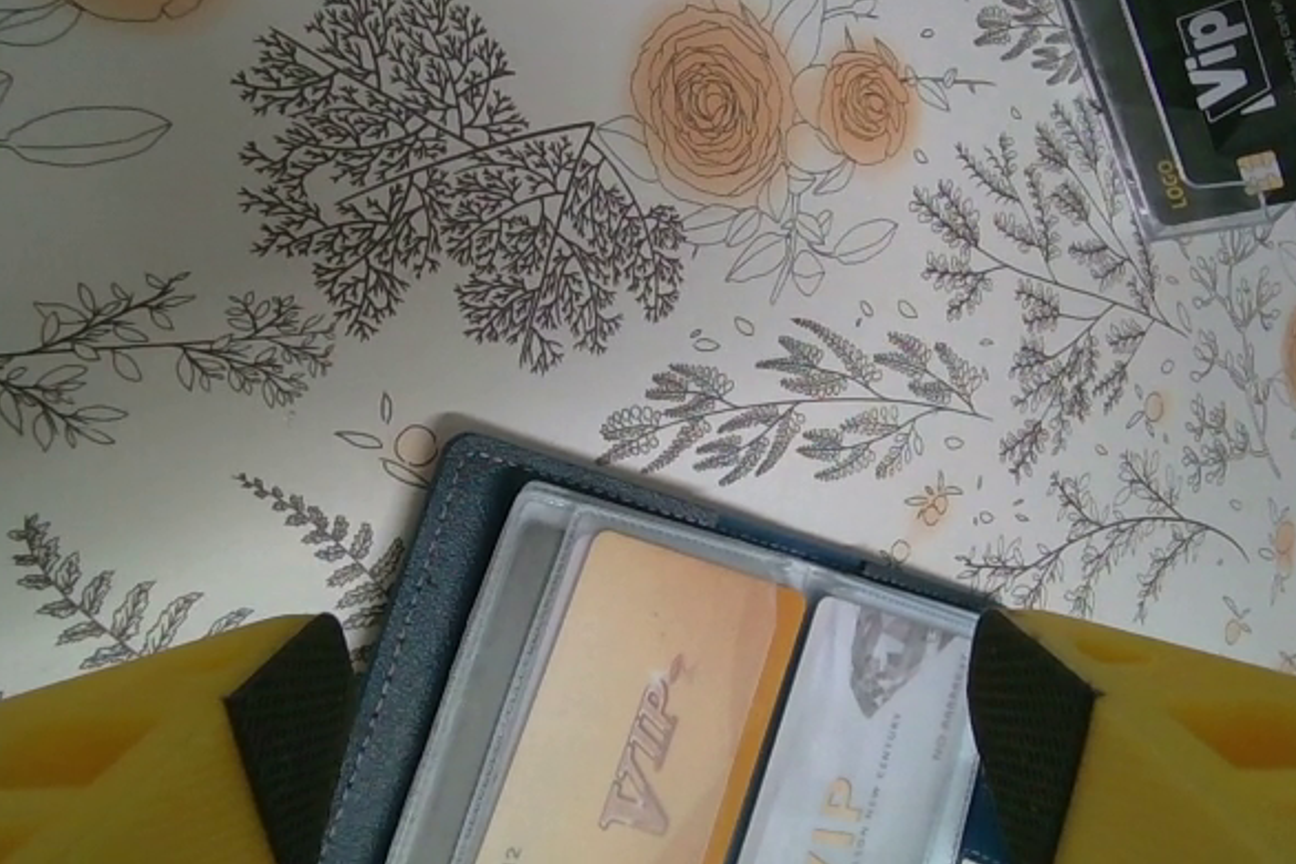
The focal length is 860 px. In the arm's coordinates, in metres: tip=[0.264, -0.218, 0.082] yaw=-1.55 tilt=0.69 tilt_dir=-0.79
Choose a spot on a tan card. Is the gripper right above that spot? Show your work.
Tan card: pixel (671, 655)
Going straight down, the gripper lands at: (470, 542)
Gap right in the image ~ 0.036 m
Gap up in the image ~ -0.025 m
Image right, in the arm's axes = (cos(yaw), sin(yaw)) = (cos(-1.55), sin(-1.55)) = (0.021, -1.000)
Image up, in the arm's axes = (-sin(yaw), cos(yaw)) = (1.000, 0.021)
Move = gap right * image right + gap up * image up = 0.036 * (0.021, -1.000) + (-0.025) * (1.000, 0.021) = (-0.024, -0.037) m
New position = tip + move = (0.264, -0.218) + (-0.024, -0.037) = (0.240, -0.255) m
Distance to move = sqrt((-0.024)**2 + (-0.037)**2) = 0.044 m
Lined up (within 0.02 m)? 0.044 >= 0.02, so no
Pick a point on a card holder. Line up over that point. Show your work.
Card holder: pixel (485, 473)
Going straight down, the gripper lands at: (470, 542)
Gap right in the image ~ 0.003 m
Gap up in the image ~ 0.012 m
Image right, in the arm's axes = (cos(yaw), sin(yaw)) = (cos(-1.55), sin(-1.55)) = (0.021, -1.000)
Image up, in the arm's axes = (-sin(yaw), cos(yaw)) = (1.000, 0.021)
Move = gap right * image right + gap up * image up = 0.003 * (0.021, -1.000) + 0.012 * (1.000, 0.021) = (0.012, -0.003) m
New position = tip + move = (0.264, -0.218) + (0.012, -0.003) = (0.276, -0.221) m
Distance to move = sqrt(0.012**2 + (-0.003)**2) = 0.012 m
Already lined up (within 0.02 m)? 0.012 < 0.02, so yes
